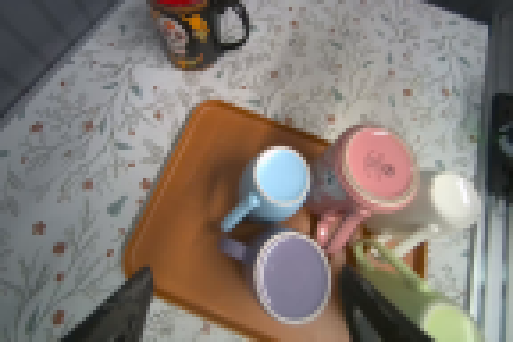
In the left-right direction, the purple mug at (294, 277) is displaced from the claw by 4.7 centimetres to the right.
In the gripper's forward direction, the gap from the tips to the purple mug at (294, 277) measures 6.2 centimetres.
